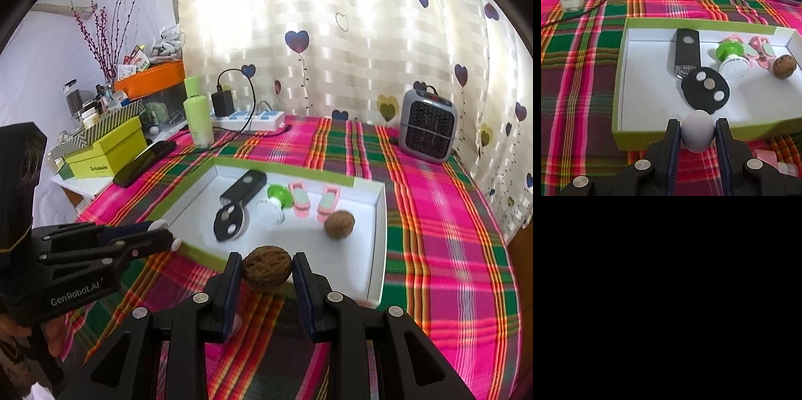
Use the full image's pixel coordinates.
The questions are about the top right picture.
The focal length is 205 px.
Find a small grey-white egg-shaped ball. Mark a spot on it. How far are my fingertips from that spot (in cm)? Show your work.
Where the fingertips would meet: pixel (696, 126), depth ~ 13.1 cm
Small grey-white egg-shaped ball: pixel (697, 135), depth ~ 11.1 cm
Ahead = object depth - fingertip depth = 11.1 - 13.1 = -2.0 cm
Right of the fingertips ~ 0.0 cm
Down from the fingertips ~ 0.0 cm
Total distance = sqrt(ahead**2 + right**2 + down**2) = sqrt((-2.0)**2 + 0.0**2 + 0.0**2) = 2.0 cm
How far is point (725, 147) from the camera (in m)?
0.090
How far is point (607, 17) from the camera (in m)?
0.278
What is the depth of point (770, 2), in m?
0.428
